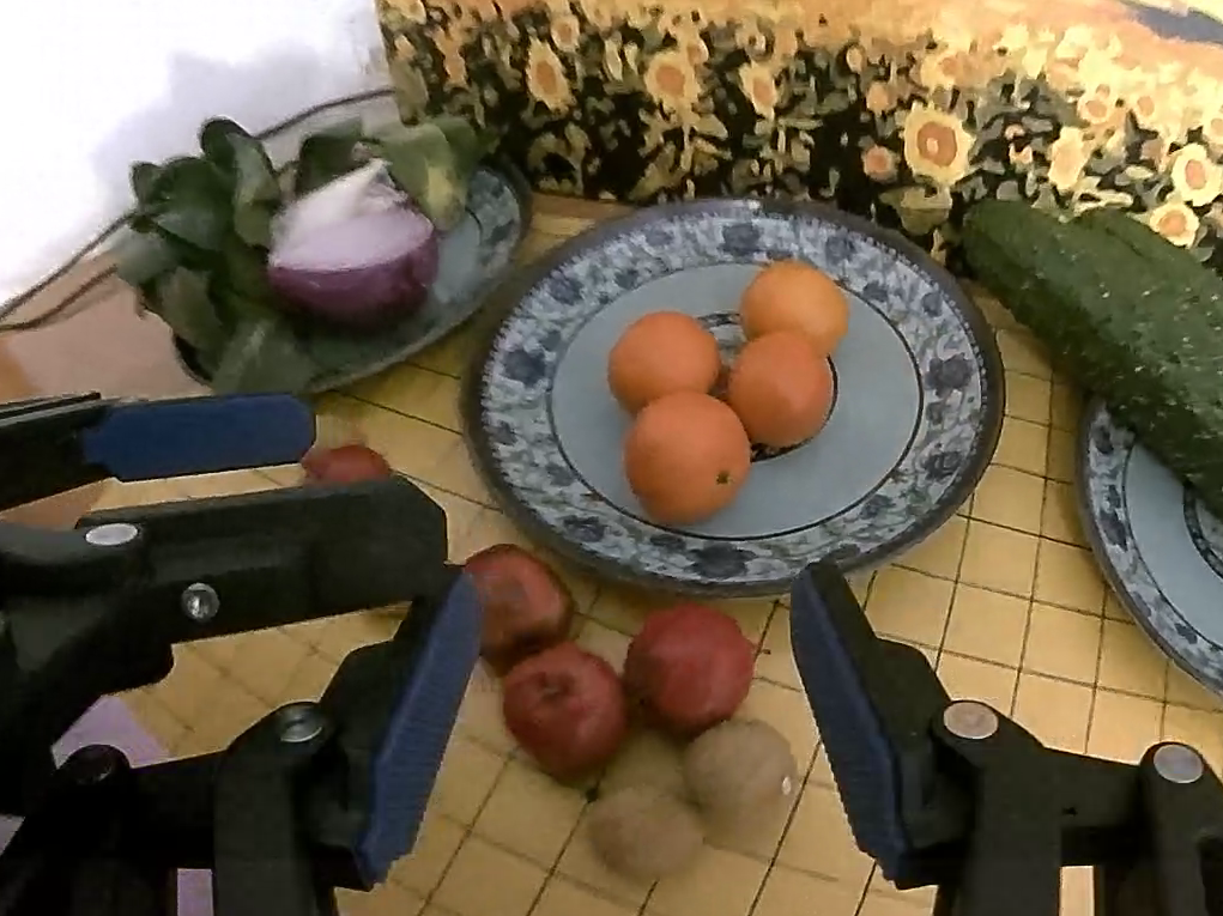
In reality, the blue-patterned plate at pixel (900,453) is 17.3 cm wide.
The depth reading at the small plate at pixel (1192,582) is 17.1 cm.
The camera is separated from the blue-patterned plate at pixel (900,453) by 21.8 cm.
